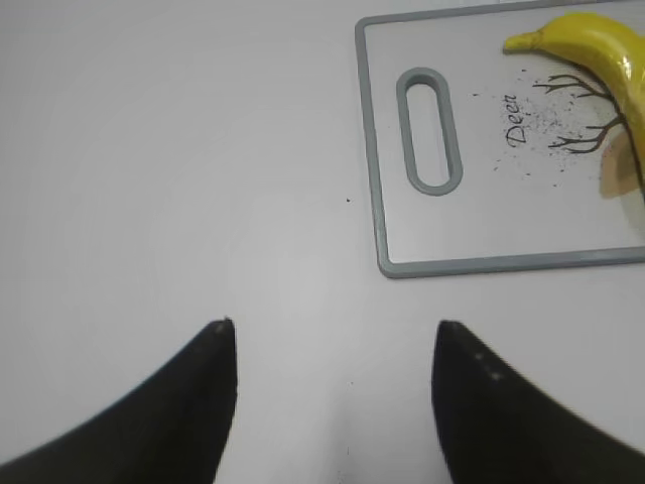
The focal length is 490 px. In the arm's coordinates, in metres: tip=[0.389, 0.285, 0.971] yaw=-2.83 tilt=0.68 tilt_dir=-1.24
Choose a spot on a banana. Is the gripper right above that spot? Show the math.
Banana: at (592, 40)
Where the gripper would land: (333, 381)
Error right in the picture ≈ 0.183 m
Error up in the picture ≈ 0.236 m
Picture right, in the arm's axes = (cos(yaw), sin(yaw)) = (cos(-2.83), sin(-2.83)) = (-0.952, -0.307)
Picture up, in the arm's axes = (-sin(yaw), cos(yaw)) = (0.307, -0.952)
Move = error right × picture right + error up × picture up = 0.183 × (-0.952, -0.307) + 0.236 × (0.307, -0.952) = (-0.102, -0.281) m
New position = tip + move = (0.389, 0.285) + (-0.102, -0.281) = (0.287, 0.004) m
Distance to move = √((-0.102)² + (-0.281)²) = 0.299 m
Lined up (within 0.02 m)? 0.299 ≥ 0.02, so no
